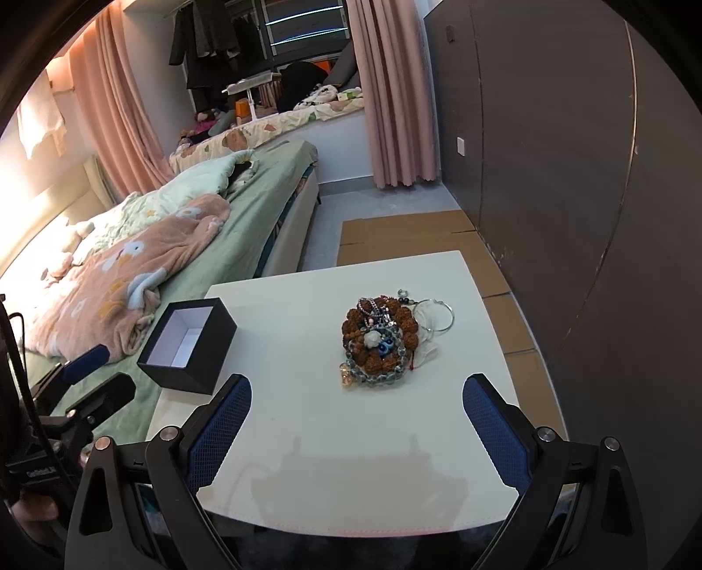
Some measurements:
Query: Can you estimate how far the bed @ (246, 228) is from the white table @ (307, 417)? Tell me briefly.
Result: Approximately 55.4 cm.
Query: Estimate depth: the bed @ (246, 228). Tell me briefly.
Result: Roughly 64.8 cm from the viewpoint.
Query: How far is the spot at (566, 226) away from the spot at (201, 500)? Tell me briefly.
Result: Around 83.2 cm.
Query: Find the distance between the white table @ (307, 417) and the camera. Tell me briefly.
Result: Its depth is about 25.3 cm.
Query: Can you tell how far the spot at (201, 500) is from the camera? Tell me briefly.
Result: It's 18.6 cm away.
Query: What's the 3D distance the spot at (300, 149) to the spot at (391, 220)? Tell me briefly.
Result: Around 61.7 cm.
